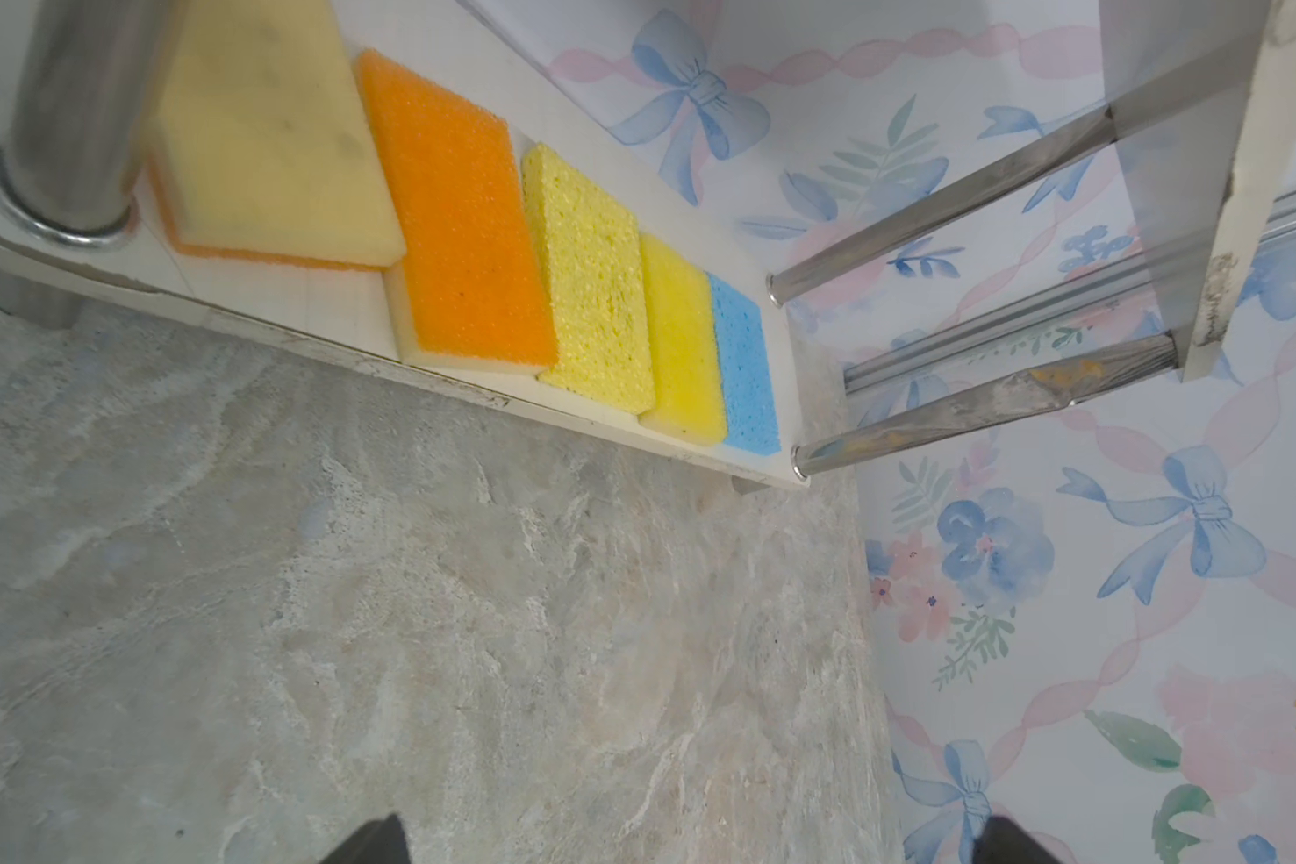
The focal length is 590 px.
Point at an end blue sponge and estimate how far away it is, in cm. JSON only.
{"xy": [751, 416], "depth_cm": 44.3}
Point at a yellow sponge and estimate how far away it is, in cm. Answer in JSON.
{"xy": [582, 225], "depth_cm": 32.4}
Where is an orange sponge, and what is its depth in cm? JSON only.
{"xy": [465, 288], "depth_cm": 24.9}
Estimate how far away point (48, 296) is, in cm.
20.0
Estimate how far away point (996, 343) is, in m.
0.826
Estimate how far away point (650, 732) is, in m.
0.406
